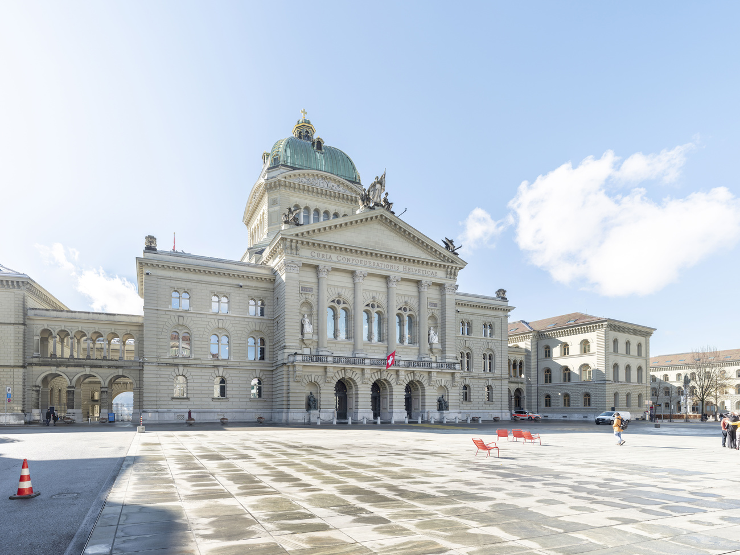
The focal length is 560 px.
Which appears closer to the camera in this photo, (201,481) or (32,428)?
(201,481)

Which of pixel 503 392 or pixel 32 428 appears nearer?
pixel 32 428

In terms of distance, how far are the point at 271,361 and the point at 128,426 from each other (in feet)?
48.7

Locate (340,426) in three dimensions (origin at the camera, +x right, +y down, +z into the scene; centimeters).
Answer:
(-256, 1300, 4878)

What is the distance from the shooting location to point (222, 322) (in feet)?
183

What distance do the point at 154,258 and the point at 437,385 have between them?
31.5 m

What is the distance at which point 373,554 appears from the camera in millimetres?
8797

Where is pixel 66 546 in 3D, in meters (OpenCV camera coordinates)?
(-5.23, 4.64, 9.60)

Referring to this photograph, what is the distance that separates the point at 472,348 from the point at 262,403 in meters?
29.1

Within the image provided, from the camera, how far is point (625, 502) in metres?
13.1

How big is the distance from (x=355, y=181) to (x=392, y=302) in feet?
72.6

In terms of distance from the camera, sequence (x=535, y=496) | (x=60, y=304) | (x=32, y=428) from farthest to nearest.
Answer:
(x=60, y=304), (x=32, y=428), (x=535, y=496)

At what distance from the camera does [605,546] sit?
9.36 metres

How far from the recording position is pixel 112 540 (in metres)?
9.65

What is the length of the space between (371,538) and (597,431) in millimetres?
43759

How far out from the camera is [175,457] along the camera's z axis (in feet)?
70.5

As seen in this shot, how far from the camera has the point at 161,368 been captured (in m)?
52.5

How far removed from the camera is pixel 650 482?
16359 millimetres

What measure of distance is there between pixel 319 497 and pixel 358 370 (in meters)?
41.7

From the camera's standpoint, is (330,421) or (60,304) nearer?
(330,421)

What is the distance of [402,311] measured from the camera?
60438mm

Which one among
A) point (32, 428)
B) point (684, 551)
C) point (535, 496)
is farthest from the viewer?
point (32, 428)

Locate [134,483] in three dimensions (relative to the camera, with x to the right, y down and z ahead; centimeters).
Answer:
(-646, 564, 1527)
